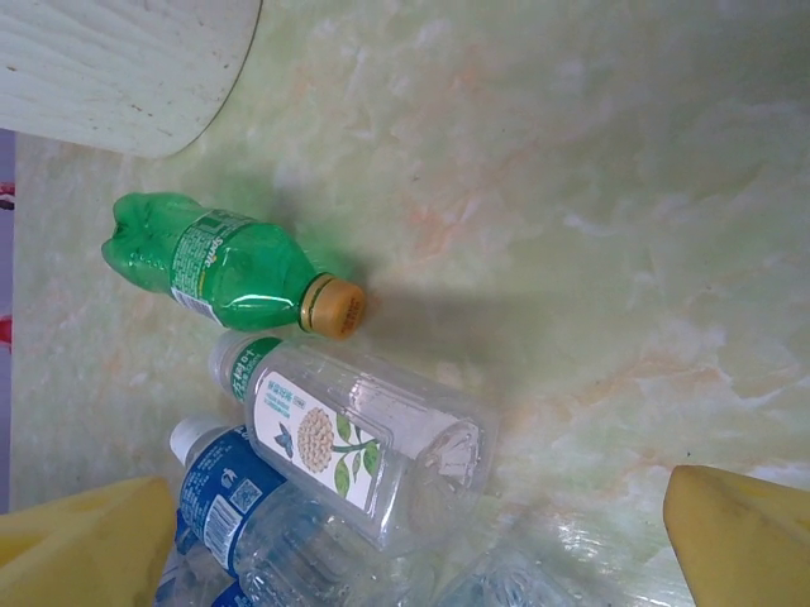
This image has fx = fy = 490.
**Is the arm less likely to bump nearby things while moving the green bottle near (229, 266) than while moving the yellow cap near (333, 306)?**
no

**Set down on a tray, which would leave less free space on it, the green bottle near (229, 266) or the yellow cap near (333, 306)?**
the green bottle

